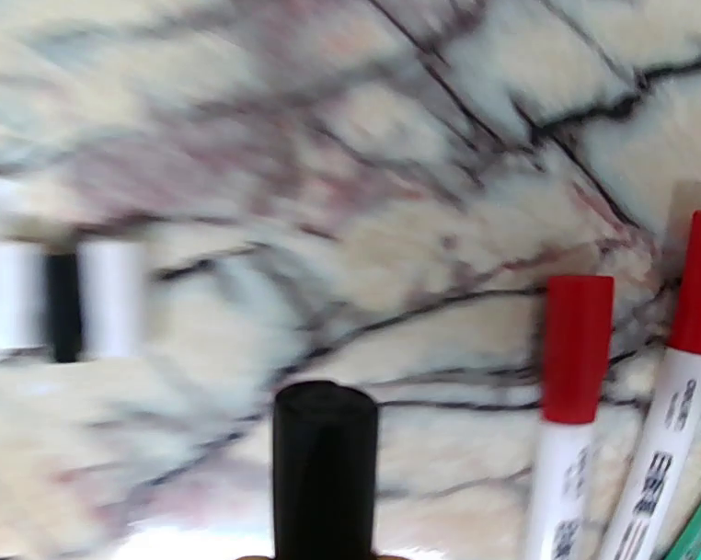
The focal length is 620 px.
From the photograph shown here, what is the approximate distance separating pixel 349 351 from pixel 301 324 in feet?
0.048

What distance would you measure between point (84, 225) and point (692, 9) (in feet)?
0.643

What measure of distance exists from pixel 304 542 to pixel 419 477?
94mm

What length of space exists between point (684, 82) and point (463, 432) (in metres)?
0.120

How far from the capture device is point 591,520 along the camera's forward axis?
0.163 meters

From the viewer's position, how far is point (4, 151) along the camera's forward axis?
6.73 inches

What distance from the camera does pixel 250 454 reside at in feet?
0.554

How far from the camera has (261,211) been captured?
0.543ft

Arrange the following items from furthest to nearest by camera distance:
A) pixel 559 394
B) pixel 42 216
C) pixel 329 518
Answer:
pixel 42 216 > pixel 559 394 > pixel 329 518

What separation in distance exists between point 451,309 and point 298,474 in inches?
3.76

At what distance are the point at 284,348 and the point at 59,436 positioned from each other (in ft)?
0.260

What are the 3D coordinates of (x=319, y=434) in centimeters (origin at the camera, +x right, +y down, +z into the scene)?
(-0.4, 1.9, 7.3)

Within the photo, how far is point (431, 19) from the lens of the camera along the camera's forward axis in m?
0.160

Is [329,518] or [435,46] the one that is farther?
[435,46]

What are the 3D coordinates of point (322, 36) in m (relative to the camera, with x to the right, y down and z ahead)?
(-0.008, -0.067, 0.162)

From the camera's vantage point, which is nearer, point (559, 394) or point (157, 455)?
point (559, 394)

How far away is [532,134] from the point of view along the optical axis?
0.159m

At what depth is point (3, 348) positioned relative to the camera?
174mm

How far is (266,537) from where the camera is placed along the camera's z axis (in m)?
0.170

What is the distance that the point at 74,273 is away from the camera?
160mm

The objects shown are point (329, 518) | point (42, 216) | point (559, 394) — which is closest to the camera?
point (329, 518)

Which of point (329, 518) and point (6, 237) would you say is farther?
point (6, 237)

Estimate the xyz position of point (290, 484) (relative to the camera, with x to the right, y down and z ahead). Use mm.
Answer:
(-7, 26, 76)
